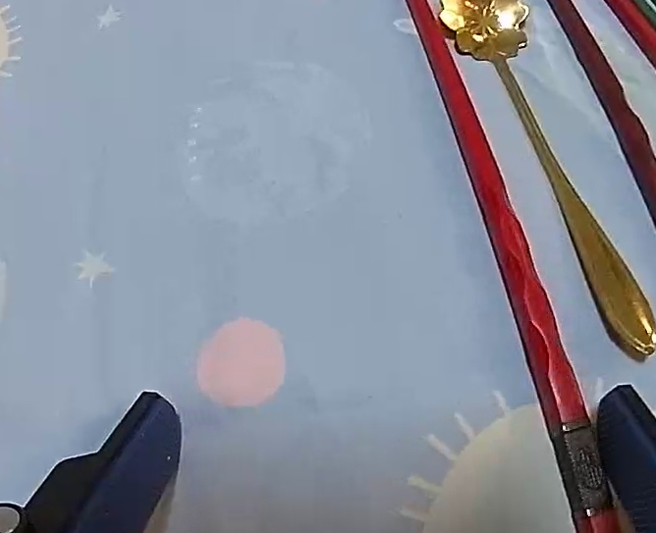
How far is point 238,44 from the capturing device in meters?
0.17

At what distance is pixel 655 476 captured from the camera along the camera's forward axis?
0.08 metres

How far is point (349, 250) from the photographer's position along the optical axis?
0.14 meters

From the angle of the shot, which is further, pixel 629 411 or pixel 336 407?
pixel 336 407

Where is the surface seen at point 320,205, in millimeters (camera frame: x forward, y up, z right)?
(143, 14, -2)

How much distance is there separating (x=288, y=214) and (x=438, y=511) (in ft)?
0.24

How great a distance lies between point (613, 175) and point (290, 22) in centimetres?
10.4

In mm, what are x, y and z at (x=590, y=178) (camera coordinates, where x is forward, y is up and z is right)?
(142, 22, 67)

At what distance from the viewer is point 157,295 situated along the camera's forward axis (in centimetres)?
13.4

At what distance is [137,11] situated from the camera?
18.0 centimetres

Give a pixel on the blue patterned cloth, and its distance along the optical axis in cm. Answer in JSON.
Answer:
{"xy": [185, 62], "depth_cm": 16.8}

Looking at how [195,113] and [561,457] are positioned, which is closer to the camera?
[561,457]

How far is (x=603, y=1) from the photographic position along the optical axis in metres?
0.18

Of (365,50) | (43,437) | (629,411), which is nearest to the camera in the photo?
(629,411)

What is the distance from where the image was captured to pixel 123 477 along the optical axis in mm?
91

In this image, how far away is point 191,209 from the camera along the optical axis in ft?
0.47

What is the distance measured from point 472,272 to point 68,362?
9.4cm

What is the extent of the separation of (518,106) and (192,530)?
0.432ft
